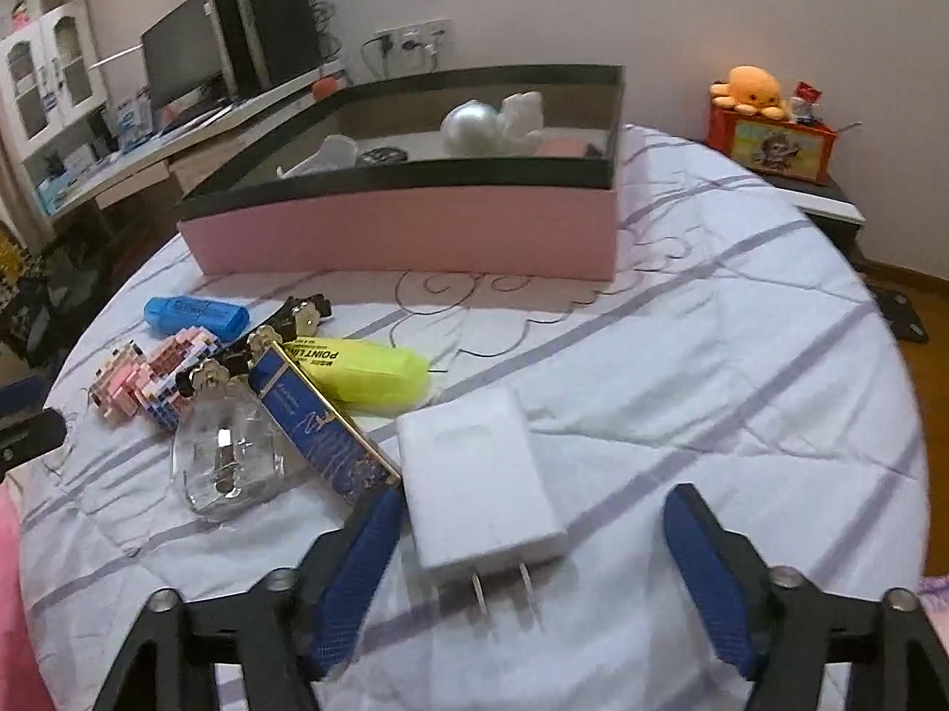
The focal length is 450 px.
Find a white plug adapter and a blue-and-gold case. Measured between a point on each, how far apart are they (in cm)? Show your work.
White plug adapter: at (477, 477), depth ≈ 11.6 cm
Blue-and-gold case: at (322, 423), depth ≈ 13.5 cm
Gap in the image plane ≈ 5.6 cm
Depth gap = 13.5 - 11.6 = 1.9 cm
Straight-line distance = sqrt(gap in the image plane^2 + depth gap^2) = sqrt(5.6^2 + 1.9^2) = 5.9 cm
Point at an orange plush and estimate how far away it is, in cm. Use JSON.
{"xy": [748, 87], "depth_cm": 80.9}
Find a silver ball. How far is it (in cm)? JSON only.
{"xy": [470, 126], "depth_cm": 25.7}
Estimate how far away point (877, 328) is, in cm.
16.6
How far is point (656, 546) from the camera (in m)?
0.116
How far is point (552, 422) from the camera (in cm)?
14.8
